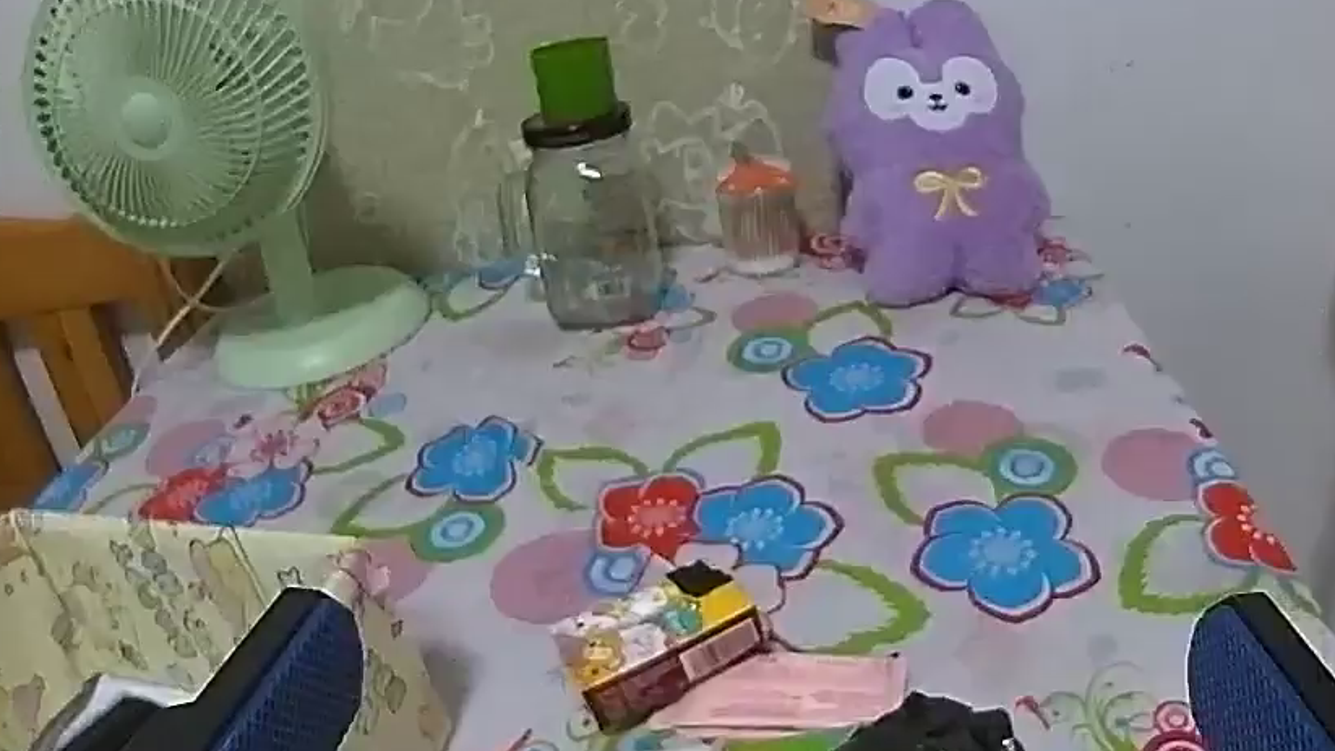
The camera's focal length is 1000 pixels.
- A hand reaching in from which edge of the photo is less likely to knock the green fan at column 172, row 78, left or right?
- Right
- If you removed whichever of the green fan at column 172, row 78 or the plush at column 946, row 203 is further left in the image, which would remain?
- The plush
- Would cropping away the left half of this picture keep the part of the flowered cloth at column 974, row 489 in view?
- Yes
